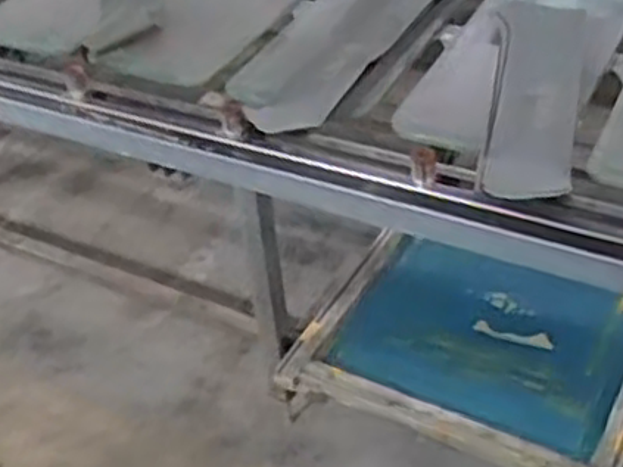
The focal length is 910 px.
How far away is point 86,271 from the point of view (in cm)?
169.4

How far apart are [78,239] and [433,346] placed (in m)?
0.984

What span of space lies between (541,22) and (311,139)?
389 mm

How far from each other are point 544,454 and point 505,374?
181 mm

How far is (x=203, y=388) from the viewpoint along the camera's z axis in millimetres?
1746

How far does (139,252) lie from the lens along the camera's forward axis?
204.9cm

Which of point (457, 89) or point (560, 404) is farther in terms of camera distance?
point (560, 404)

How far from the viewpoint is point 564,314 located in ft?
4.762

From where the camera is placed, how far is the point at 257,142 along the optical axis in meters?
0.991

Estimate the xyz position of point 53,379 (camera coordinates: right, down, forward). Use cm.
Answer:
(-49.6, 27.9, 180.1)

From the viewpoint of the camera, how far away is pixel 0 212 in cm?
218.5

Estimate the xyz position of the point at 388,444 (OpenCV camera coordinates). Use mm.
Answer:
(133, 362, 1608)

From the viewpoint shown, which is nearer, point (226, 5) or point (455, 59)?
point (455, 59)

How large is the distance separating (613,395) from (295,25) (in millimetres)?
723

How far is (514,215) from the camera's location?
0.858m

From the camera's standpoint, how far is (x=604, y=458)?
4.222 feet

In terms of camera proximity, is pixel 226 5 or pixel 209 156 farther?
pixel 226 5

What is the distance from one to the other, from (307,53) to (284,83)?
85mm

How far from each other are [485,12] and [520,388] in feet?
1.924

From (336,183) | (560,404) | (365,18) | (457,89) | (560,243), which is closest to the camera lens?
(560,243)

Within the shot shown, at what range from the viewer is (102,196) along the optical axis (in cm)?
219.0

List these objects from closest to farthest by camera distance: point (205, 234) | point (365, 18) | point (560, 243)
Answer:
point (560, 243), point (365, 18), point (205, 234)

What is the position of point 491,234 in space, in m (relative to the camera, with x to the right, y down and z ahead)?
(0.174, 0.001, 0.883)
